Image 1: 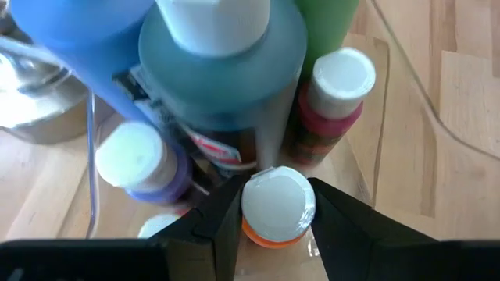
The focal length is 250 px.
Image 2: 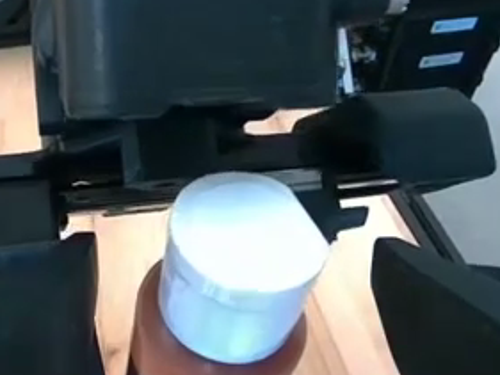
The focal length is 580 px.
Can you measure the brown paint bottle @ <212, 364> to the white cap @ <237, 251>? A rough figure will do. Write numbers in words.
two centimetres
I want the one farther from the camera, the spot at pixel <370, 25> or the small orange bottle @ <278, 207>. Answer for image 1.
the spot at pixel <370, 25>
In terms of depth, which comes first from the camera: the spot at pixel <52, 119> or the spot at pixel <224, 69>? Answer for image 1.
the spot at pixel <224, 69>
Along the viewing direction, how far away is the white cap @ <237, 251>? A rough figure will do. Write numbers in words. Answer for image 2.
nine centimetres
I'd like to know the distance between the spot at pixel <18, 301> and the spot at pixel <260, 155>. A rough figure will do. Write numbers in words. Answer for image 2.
nine centimetres
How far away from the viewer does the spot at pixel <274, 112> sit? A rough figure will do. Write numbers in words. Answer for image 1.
eight centimetres
